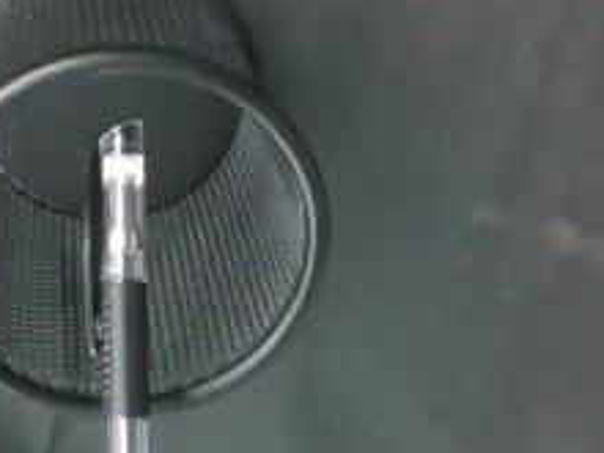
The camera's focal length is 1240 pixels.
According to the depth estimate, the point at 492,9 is 0.353 metres from the camera.
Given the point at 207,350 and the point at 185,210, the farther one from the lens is the point at 185,210.
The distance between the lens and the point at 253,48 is 0.346 metres.
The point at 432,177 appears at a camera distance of 0.375 metres.
